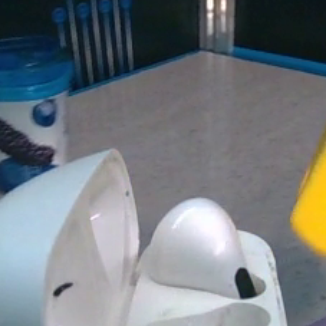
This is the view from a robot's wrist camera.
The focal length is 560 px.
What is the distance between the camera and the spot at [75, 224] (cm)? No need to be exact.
The camera is 6 centimeters from the spot at [75, 224].
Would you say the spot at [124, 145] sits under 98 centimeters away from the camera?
Yes.
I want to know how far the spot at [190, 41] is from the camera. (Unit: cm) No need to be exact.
The depth is 87 centimeters.
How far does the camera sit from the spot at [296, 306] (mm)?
The camera is 327 millimeters from the spot at [296, 306].
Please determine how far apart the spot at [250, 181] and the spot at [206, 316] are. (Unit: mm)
Just about 409 millimeters.
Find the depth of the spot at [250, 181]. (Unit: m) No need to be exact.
About 0.47 meters from the camera.
